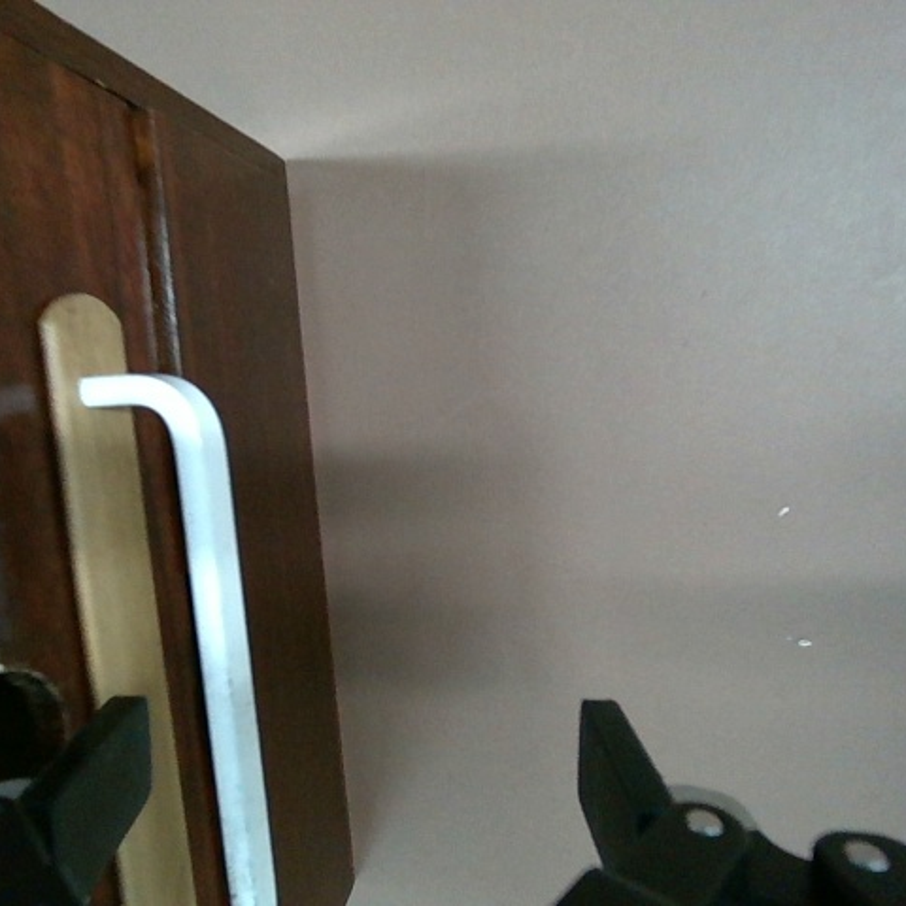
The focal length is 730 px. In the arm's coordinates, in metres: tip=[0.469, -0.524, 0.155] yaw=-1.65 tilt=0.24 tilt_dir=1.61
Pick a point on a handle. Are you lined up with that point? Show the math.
Handle: pixel (184, 406)
Spot straight below the gripper: (477, 557)
Gap right in the picture ≈ -0.047 m
Gap up in the picture ≈ 0.074 m
Picture right, in the arm's axes = (cos(yaw), sin(yaw)) = (cos(-1.65), sin(-1.65)) = (-0.079, -0.997)
Picture up, in the arm's axes = (-sin(yaw), cos(yaw)) = (0.997, -0.079)
Move = gap right · picture right + gap up · picture up = -0.047 · (-0.079, -0.997) + 0.074 · (0.997, -0.079) = (0.077, 0.041) m
Target = tip + move = (0.469, -0.524) + (0.077, 0.041) = (0.546, -0.483) m
Distance to move = √(0.077² + 0.041²) = 0.087 m
Lined up (within 0.02 m)? 0.087 ≥ 0.02, so no
